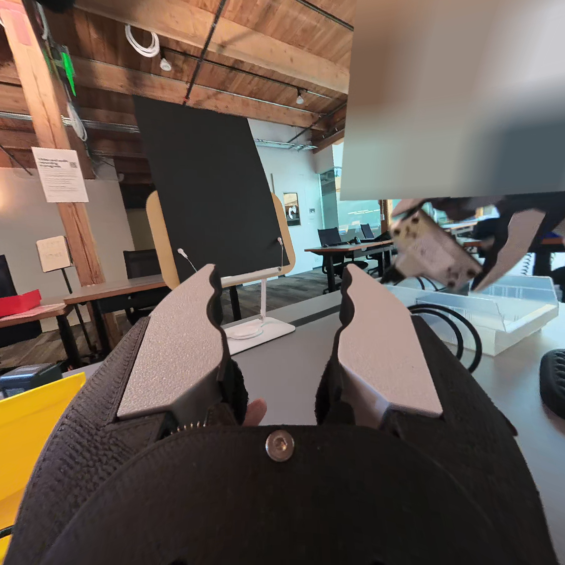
- depth at the surface at (196, 34) (m): 2.58
- farthest of the surface at (436, 435) and the surface at (127, 63): surface at (127, 63)
- distant one of the surface at (119, 360), the surface at (4, 206): surface at (4, 206)
- range to the surface at (367, 388) (m): 0.06
- the surface at (229, 40) depth from viewpoint (m): 2.77
- true distance the surface at (4, 206) to the surface at (229, 40) (m): 5.31
- 3D dist the surface at (436, 435) to the surface at (127, 63) (m): 4.81
